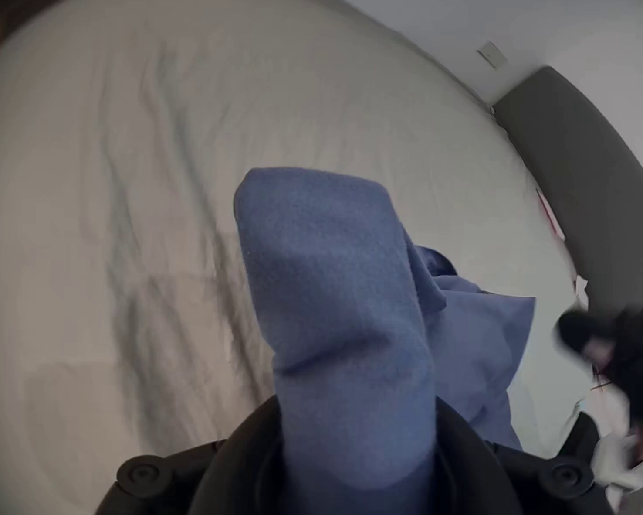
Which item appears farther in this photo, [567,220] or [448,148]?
[567,220]

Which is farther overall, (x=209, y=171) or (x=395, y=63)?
(x=395, y=63)

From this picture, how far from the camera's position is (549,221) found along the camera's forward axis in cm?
57.1

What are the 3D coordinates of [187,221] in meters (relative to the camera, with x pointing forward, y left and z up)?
(0.148, 0.088, 0.024)

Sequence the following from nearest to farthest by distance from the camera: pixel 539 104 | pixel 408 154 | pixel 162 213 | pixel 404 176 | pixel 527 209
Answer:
pixel 162 213, pixel 404 176, pixel 408 154, pixel 527 209, pixel 539 104

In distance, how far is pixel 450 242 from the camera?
24.5 cm

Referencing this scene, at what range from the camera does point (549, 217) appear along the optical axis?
0.583 metres

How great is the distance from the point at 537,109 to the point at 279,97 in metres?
1.326

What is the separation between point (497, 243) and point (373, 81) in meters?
0.350

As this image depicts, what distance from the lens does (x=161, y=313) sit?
12.0 cm

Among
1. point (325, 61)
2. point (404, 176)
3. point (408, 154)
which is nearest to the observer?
point (404, 176)

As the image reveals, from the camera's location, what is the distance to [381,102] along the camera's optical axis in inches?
13.04

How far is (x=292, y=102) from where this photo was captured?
242 millimetres

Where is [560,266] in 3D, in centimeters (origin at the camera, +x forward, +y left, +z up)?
(46.1, -65.3, -1.3)

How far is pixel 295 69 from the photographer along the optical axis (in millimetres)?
285

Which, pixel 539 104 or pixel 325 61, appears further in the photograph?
pixel 539 104

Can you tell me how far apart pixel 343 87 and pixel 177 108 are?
23.1 centimetres

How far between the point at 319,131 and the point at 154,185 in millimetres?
165

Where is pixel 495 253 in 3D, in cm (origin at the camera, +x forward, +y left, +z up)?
(28.6, -24.1, 1.0)

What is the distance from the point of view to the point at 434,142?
1.133 feet

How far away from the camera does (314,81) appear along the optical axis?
0.285 m

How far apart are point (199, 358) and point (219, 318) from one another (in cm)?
2.6

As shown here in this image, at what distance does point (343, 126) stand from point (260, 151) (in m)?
0.113
